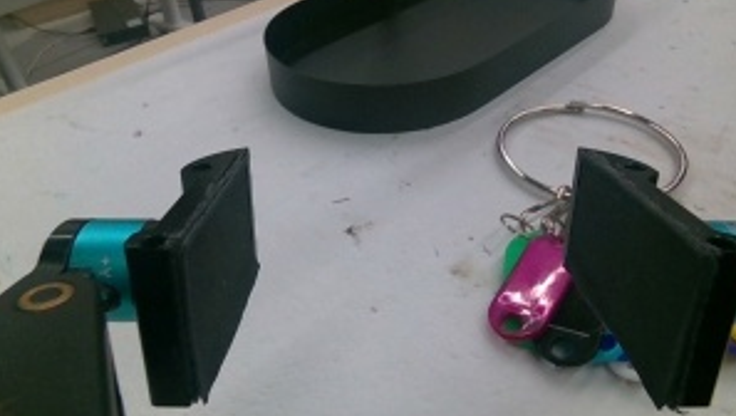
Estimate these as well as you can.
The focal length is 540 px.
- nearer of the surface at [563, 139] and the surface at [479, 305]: the surface at [479, 305]
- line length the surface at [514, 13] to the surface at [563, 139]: 18 cm
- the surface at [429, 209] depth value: 24 cm
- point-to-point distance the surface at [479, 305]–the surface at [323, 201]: 9 cm
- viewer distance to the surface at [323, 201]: 25 cm
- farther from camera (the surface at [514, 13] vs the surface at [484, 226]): the surface at [514, 13]
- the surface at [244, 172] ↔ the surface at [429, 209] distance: 15 cm
